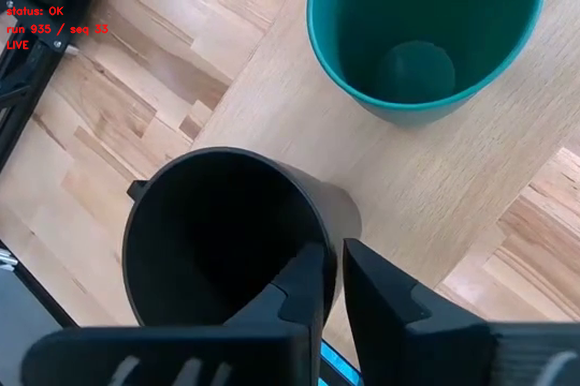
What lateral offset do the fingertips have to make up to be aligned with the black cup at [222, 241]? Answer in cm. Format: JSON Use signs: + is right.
{"right_cm": -5.1}
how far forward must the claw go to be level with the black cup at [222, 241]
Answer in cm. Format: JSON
{"estimate_cm": 5.8}
